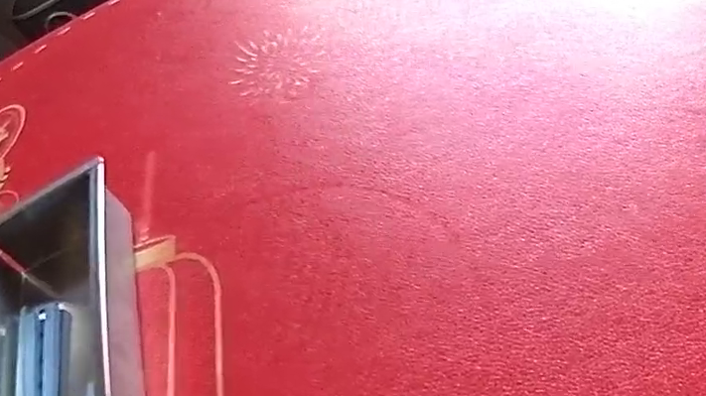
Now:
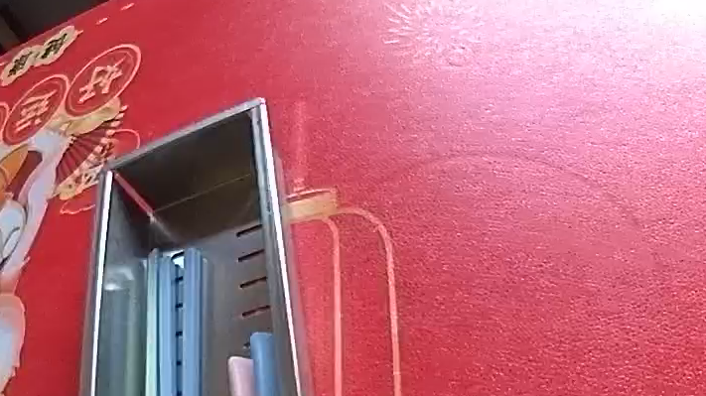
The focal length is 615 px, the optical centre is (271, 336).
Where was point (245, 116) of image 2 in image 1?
[85, 176]
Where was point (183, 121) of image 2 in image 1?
[53, 179]
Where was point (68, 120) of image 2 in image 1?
out of view
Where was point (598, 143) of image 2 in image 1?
[423, 160]
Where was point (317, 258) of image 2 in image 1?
[155, 304]
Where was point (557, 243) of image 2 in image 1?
[373, 269]
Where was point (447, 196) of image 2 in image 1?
[272, 232]
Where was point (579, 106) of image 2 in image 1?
[407, 125]
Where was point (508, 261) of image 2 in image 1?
[325, 292]
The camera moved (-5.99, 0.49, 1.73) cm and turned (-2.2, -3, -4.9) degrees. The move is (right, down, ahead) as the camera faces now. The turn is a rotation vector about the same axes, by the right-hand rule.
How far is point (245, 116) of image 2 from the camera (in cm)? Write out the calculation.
Same point in image 1: (85, 176)
Lens distortion: too large to triangulate
Depth by eye: about 28.9 cm
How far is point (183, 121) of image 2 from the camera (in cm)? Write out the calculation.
Same point in image 1: (53, 179)
Lens distortion: too large to triangulate
Depth by eye: about 37.1 cm
